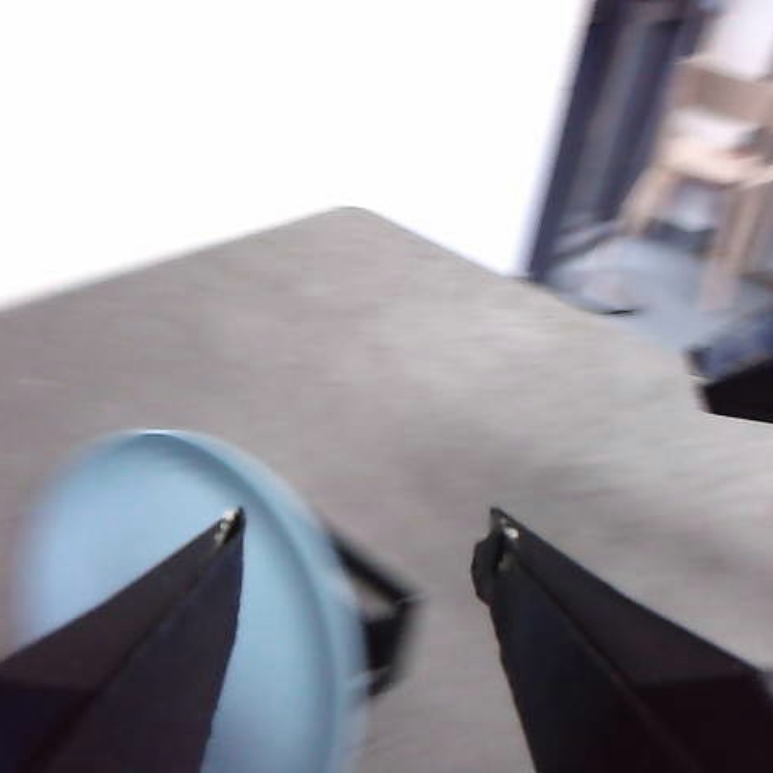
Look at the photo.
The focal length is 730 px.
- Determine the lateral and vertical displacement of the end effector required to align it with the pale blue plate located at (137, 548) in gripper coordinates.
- left 11.8cm, then down 14.0cm
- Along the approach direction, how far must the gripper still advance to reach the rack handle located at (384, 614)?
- approx. 23.6cm
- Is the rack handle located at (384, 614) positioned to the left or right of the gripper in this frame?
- right
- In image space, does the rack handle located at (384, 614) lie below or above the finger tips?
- below
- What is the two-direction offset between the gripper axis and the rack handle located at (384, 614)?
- right 1.1cm, then down 20.0cm
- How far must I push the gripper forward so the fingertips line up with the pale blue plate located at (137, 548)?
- approx. 21.3cm
